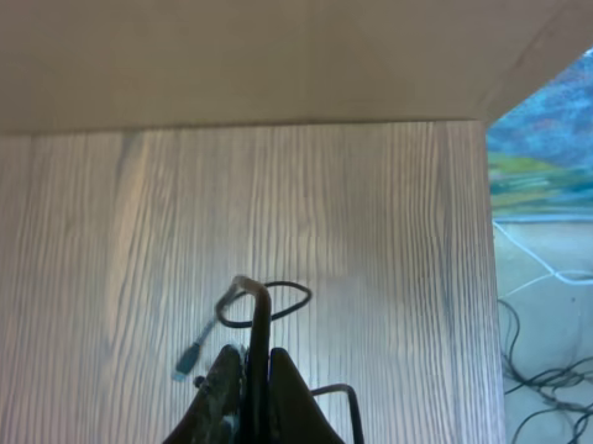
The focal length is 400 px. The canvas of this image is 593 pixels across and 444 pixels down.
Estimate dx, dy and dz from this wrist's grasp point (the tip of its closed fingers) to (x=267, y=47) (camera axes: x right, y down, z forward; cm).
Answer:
(-1.5, -16.9, 21.1)

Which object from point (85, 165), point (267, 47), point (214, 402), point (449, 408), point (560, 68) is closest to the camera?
point (214, 402)

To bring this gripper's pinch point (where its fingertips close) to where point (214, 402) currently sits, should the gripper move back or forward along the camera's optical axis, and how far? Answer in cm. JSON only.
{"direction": "back", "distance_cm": 3.0}

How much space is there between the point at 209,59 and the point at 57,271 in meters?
0.320

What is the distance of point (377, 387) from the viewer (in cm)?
42.7

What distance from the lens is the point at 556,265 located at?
3.585ft

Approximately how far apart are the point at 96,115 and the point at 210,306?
245 mm

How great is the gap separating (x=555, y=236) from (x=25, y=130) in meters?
1.204

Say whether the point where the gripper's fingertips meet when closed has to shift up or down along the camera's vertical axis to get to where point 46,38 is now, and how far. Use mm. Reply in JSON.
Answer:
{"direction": "up", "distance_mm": 169}

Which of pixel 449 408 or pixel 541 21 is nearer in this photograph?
pixel 541 21

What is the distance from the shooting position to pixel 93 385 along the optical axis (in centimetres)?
43.5

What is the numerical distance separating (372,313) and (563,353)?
2.900 ft

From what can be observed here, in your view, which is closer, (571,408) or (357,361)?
(357,361)

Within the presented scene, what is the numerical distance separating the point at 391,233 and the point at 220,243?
192 mm

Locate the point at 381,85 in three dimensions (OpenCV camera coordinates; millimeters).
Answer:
(78, -128, 380)

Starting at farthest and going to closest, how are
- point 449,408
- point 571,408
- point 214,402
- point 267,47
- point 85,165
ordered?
1. point 571,408
2. point 85,165
3. point 449,408
4. point 267,47
5. point 214,402

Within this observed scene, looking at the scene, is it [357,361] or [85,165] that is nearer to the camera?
[357,361]

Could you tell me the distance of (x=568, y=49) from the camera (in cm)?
34.2

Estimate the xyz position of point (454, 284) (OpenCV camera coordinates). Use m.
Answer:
(0.168, 0.067, 0.443)

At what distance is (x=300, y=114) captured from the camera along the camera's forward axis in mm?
439

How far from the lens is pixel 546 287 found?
3.559 feet

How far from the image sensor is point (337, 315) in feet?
1.444

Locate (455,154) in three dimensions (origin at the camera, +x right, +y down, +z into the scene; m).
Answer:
(0.178, -0.076, 0.465)

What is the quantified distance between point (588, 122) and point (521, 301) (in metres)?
0.695

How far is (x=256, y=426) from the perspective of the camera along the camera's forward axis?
0.236 ft

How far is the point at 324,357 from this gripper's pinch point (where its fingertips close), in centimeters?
35.8

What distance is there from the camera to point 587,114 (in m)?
0.487
